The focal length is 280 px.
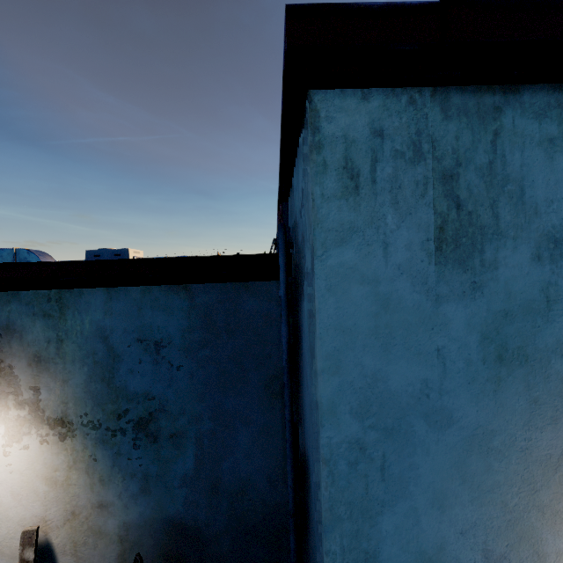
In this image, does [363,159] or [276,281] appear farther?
[276,281]

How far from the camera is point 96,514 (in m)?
2.77

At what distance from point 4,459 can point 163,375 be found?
5.70 feet

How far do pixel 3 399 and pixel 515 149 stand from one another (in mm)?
4316

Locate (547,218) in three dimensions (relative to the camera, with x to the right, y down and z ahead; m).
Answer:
(1.11, -0.26, 1.17)

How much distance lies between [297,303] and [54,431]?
8.97 feet

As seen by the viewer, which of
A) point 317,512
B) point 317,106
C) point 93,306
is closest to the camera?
point 317,106

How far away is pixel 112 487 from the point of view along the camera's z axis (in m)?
2.77

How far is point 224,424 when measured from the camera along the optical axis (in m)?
2.78

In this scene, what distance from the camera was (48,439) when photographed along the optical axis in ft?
9.00

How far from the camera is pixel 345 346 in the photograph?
1.17 m

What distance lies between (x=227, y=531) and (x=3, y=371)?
2.69m

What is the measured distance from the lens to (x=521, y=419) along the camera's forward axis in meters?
1.19

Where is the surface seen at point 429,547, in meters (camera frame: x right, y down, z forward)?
(0.63, 1.13, 1.20)

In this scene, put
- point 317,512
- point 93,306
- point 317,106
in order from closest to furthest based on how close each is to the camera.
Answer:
point 317,106
point 317,512
point 93,306

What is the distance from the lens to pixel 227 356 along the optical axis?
2762 mm

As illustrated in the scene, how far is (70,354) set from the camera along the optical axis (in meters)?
2.73

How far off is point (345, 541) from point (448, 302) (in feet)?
3.60

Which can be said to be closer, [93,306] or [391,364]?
[391,364]

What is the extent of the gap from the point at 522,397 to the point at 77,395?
135 inches

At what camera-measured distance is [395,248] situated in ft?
3.82

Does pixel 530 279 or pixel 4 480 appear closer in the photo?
pixel 530 279

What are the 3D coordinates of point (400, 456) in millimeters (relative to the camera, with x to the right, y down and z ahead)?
(502, 739, 1185)
